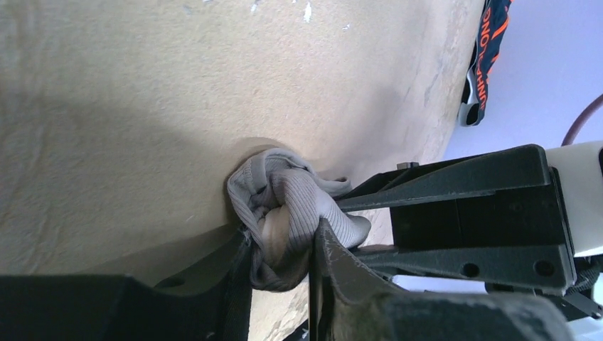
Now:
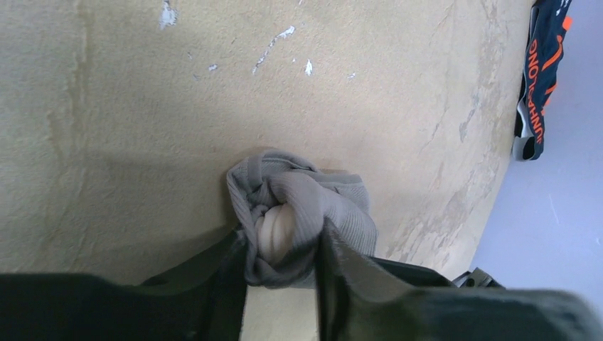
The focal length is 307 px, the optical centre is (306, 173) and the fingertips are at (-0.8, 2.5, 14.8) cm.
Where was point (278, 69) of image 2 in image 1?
[278, 11]
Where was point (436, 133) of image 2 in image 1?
[407, 97]
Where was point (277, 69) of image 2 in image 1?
[277, 11]
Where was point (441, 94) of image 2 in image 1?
[416, 56]
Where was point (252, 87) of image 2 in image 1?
[250, 30]
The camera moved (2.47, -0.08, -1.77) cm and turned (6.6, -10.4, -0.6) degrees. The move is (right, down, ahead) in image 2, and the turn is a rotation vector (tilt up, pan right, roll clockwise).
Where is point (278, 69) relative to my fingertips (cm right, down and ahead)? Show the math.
Same point in image 1: (278, 11)
Lens distortion: small
Corrected for the turn = (278, 11) rotated by (-6.6, 10.4, 0.6) degrees = (335, 54)
Parallax in x = 335 − 278 = 57 px
Pixels from centre = 335 − 306 = 29 px
Depth = (focal length × move right − pixels from centre × move ahead) / parallax = (307 × 2.47 − 29 × (-1.77)) / 57 = (758.29 − (-51.33)) / 57 = 809.62 / 57 = 14.2 cm
Right of the camera = (x − centre x) × depth / focal length = (278 − 306) × 14.2 / 307 = -1.3 cm
Down from the camera = (y − centre y) × depth / focal length = (69 − 173) × 14.2 / 307 = -4.8 cm
From the fingertips = (right, down, depth) − fingertips = (-1.3, -4.8, 14.2) − (-0.8, 2.5, 14.8) = (-0.5, -7.3, -0.6) cm
Between the fingers? no
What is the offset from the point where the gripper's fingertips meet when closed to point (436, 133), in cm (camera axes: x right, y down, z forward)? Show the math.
Same point in image 1: (407, 97)
Lens distortion: small
Corrected for the turn = (407, 97) rotated by (-6.6, 10.4, 0.6) degrees = (471, 131)
Parallax in x = 471 − 436 = 35 px
Pixels from centre = 471 − 306 = 165 px
Depth = (focal length × move right − pixels from centre × move ahead) / parallax = (307 × 2.47 − 165 × (-1.77)) / 35 = (758.29 − (-292.05)) / 35 = 1050.34 / 35 = 30.0 cm
Right of the camera = (x − centre x) × depth / focal length = (436 − 306) × 30.0 / 307 = 12.7 cm
Down from the camera = (y − centre y) × depth / focal length = (133 − 173) × 30.0 / 307 = -3.9 cm
From the fingertips = (right, down, depth) − fingertips = (12.7, -3.9, 30.0) − (-0.8, 2.5, 14.8) = (13.5, -6.4, 15.2) cm
Between the fingers? no
